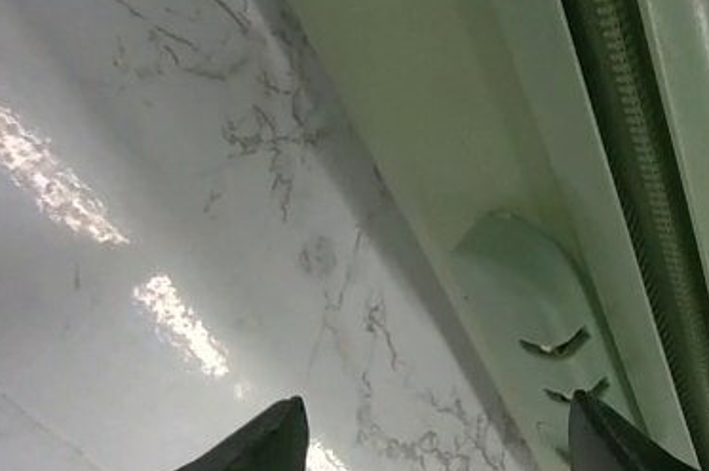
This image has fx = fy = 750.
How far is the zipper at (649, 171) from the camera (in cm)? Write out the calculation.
Actual size: about 1.1 cm
Endpoints: (615, 180), (678, 165)
Apparent size = sqrt((678 - 615)^2 + (180 - 165)^2) = 65 px
Depth = focal length * actual size / apparent size = 750 * 1.1 / 65 = 12.7 cm
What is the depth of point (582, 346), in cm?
15.4
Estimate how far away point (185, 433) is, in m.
0.20
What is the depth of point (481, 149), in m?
0.14
